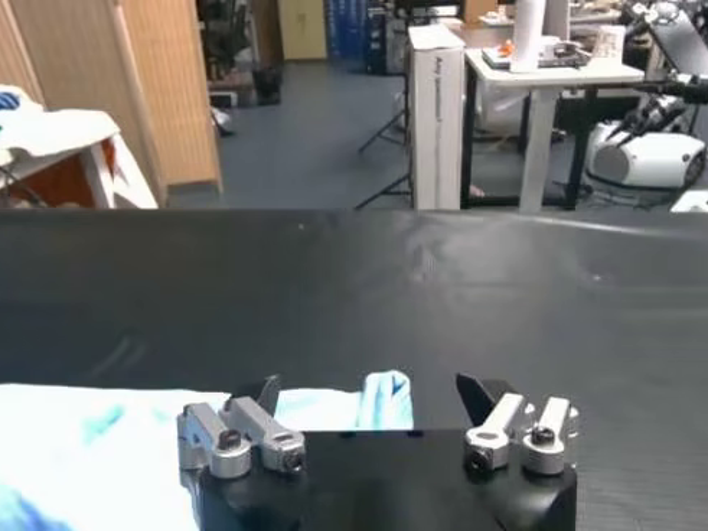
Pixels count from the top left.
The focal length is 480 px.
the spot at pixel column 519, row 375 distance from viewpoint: 31.1 cm.
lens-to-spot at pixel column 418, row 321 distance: 36.5 cm.
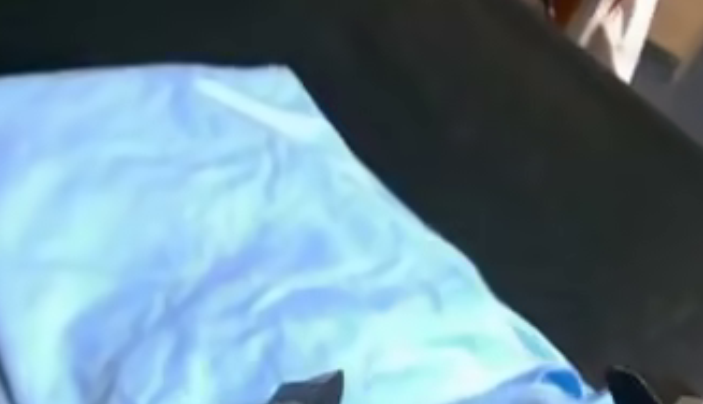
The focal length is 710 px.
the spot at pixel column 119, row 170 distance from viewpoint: 30.5 cm.
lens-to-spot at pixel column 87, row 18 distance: 43.7 cm.
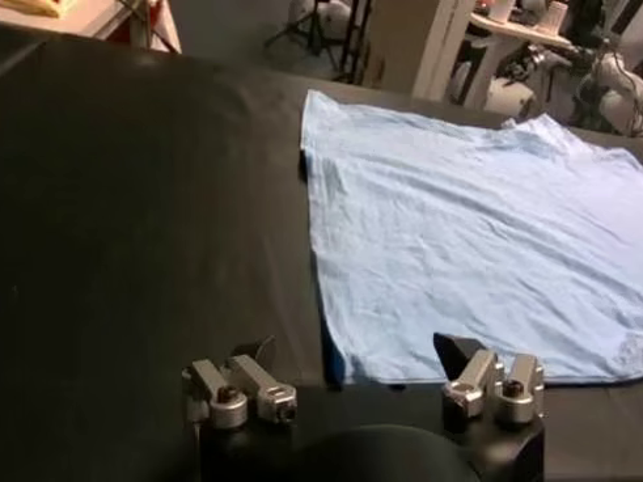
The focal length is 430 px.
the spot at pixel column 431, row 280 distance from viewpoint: 36.2 cm.
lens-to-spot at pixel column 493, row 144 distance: 59.0 cm.
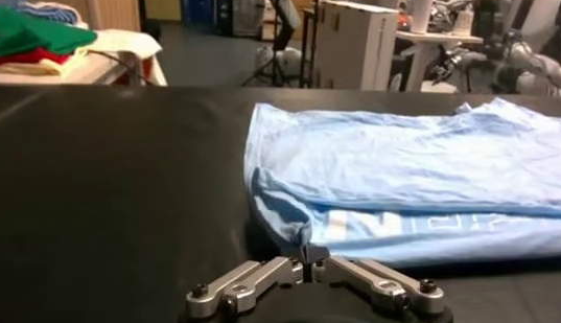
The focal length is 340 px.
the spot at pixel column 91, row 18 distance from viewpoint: 184.9 cm.
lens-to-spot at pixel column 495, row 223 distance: 27.1 cm.
